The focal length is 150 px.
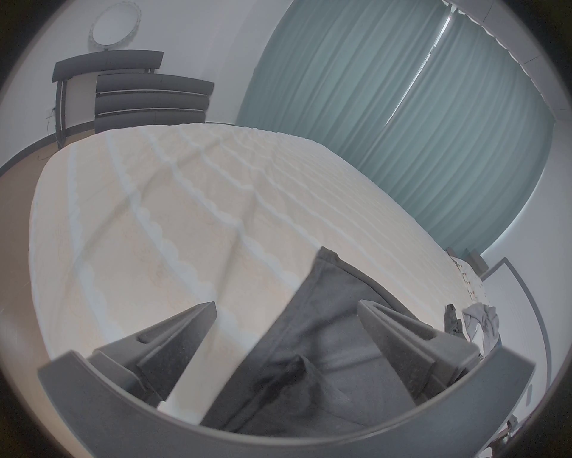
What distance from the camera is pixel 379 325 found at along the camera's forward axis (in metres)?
0.065

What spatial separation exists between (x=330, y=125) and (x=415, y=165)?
0.881 meters

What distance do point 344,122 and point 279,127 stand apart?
0.748m

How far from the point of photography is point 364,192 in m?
0.625

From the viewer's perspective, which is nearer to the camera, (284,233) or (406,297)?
(284,233)

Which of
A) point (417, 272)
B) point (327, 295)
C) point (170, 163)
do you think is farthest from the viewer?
point (417, 272)

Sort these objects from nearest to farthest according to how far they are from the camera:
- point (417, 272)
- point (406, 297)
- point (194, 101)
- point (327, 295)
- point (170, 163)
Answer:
point (327, 295), point (170, 163), point (406, 297), point (417, 272), point (194, 101)

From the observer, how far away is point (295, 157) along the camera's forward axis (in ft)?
1.621

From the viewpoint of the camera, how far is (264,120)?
165.9 centimetres

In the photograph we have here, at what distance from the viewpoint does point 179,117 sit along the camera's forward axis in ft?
3.978

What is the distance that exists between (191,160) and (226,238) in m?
0.178

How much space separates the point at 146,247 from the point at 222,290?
8.2 cm

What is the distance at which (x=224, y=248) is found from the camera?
15.1 centimetres

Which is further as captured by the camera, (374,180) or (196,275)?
(374,180)

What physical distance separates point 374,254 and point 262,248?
0.778ft

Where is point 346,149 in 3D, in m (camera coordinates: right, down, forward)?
(0.597, -0.769, 1.342)

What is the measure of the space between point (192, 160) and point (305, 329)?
11.64 inches

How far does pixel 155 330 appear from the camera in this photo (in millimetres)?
48

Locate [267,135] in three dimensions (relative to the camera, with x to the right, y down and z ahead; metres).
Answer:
(-0.066, -0.364, 0.549)

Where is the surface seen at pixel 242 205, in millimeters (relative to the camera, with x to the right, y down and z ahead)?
(-59, -32, 210)

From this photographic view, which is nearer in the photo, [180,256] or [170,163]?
[180,256]

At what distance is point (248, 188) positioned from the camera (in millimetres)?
247

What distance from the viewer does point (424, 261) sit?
434 mm
